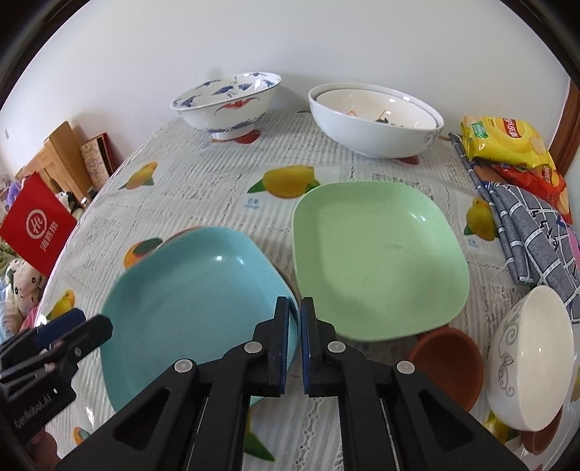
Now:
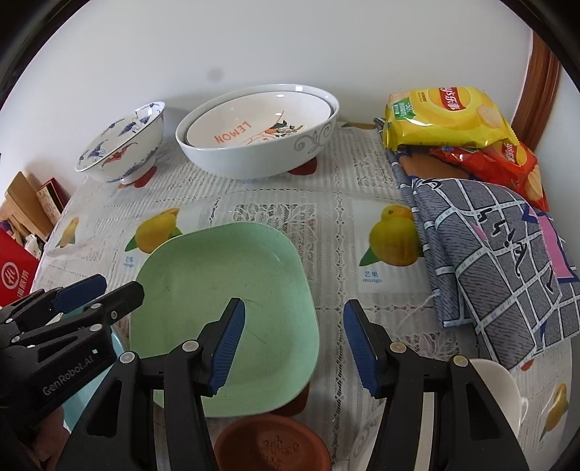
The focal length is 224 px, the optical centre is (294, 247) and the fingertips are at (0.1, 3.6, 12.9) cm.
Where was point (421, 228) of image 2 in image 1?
[497, 216]
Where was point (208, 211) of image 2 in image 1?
[347, 172]
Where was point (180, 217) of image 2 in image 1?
[316, 172]
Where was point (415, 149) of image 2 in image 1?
[482, 162]
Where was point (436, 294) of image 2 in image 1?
[510, 261]
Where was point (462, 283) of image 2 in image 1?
[529, 249]
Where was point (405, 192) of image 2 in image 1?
[482, 191]
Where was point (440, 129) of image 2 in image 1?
[505, 149]
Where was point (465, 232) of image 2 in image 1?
[528, 218]
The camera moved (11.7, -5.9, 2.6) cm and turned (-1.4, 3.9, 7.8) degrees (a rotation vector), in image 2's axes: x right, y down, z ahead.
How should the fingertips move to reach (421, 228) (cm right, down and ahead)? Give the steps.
In image 1: (497, 216)
Lens distortion: too large to triangulate
Depth ≈ 18.4 cm
Right of the camera ≈ 11.8 cm
Down from the camera ≈ -1.8 cm
From the fingertips = (right, down, depth) − fingertips = (11.8, -1.8, 18.4) − (0.1, 3.6, 12.9) = (11.7, -5.4, 5.5) cm
Would closing now pinch that exact spot? no
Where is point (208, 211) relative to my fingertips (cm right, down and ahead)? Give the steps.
In image 1: (347, 172)
Lens distortion: small
Without the rotation = (347, 172) rotated by (1.4, -3.9, -7.8) degrees = (321, 161)
Parallax in x = 321 − 208 = 113 px
Pixels from centre = 321 − 294 = 27 px
Depth = (focal length × move right − pixels from centre × move ahead) / parallax = (224 × 11.7 − 27 × 2.6) / 113 = (2620.8 − 70.2) / 113 = 2550.6 / 113 = 22.6 cm
Right of the camera ≈ -9.2 cm
Down from the camera ≈ -3.9 cm
From the fingertips = (right, down, depth) − fingertips = (-9.2, -3.9, 22.6) − (0.1, 3.6, 12.9) = (-9.3, -7.5, 9.7) cm
Would closing now pinch that exact spot? no
